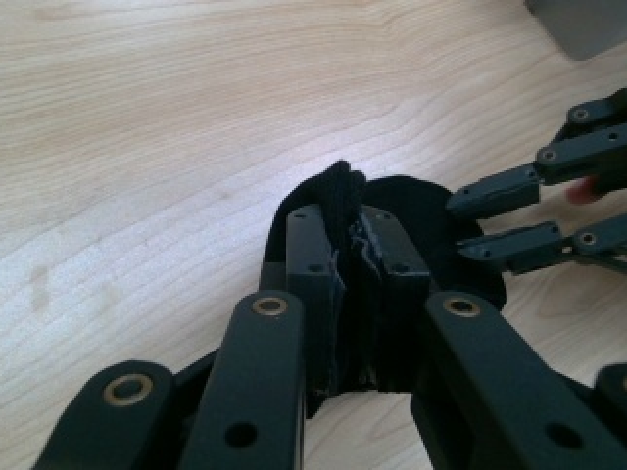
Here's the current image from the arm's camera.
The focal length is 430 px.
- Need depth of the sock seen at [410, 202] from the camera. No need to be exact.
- 20 centimeters
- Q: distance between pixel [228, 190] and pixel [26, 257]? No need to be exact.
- 8 centimeters
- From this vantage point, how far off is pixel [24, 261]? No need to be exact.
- 15 centimeters
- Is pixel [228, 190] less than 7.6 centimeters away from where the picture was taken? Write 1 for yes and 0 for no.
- 0
